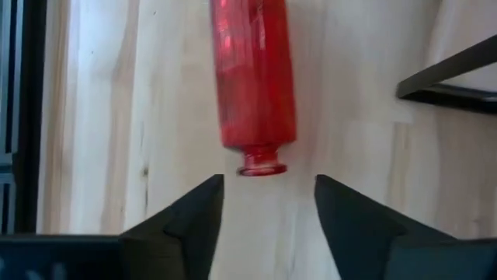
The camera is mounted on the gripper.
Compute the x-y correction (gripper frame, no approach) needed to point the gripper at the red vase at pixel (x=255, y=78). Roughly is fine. 1 cm left; 4 cm up
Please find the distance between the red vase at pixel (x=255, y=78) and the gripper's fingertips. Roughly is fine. Approx. 7 cm
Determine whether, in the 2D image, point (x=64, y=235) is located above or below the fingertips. Below
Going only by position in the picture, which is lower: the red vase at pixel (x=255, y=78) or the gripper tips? The gripper tips
